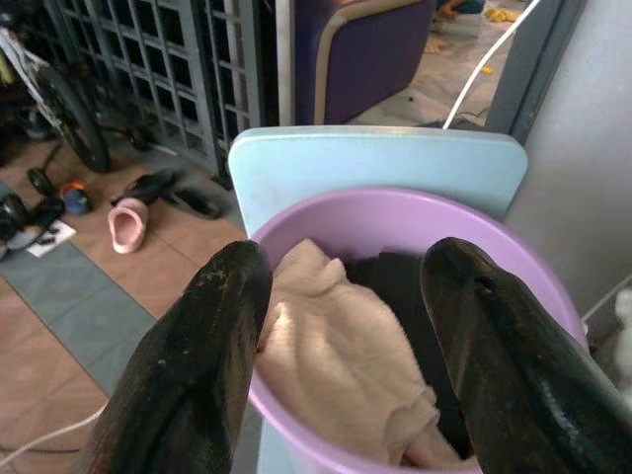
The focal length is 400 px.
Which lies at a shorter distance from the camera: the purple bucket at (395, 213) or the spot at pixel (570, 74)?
The purple bucket at (395, 213).
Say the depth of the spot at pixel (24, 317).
100.9 cm.
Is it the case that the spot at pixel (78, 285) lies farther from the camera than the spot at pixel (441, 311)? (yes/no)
Yes.
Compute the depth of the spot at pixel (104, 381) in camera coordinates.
90.3 cm.
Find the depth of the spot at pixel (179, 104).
132.8 cm.
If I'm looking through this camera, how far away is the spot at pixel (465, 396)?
8.1 cm.
